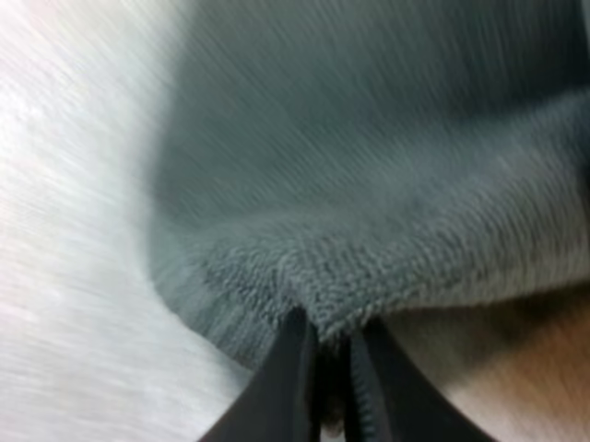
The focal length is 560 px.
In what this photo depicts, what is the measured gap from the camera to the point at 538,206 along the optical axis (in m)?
0.113

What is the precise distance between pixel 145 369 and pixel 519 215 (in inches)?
6.18

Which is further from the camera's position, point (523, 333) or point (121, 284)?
point (121, 284)

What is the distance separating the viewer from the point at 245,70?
0.501 ft

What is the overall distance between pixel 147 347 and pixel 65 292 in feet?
0.144

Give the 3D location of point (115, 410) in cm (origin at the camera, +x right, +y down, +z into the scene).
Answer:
(-7.2, 7.0, 21.9)

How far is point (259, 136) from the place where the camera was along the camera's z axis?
152 mm

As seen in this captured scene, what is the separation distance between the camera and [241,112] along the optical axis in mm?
154

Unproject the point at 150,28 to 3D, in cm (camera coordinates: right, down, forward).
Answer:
(-5.5, -7.4, 20.7)

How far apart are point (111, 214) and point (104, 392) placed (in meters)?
0.070

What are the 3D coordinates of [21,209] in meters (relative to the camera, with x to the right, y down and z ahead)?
(-0.117, -0.008, 0.237)

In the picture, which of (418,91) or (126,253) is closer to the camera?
(418,91)

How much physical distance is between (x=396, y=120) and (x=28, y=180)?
0.552ft

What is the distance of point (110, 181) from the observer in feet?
0.707

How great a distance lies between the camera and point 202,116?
156mm

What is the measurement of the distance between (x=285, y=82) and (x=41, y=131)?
134mm

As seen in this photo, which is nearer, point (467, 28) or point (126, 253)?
point (467, 28)

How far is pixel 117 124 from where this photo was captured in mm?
175

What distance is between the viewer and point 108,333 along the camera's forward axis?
0.222m

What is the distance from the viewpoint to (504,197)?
0.111m

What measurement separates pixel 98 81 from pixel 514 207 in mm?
177
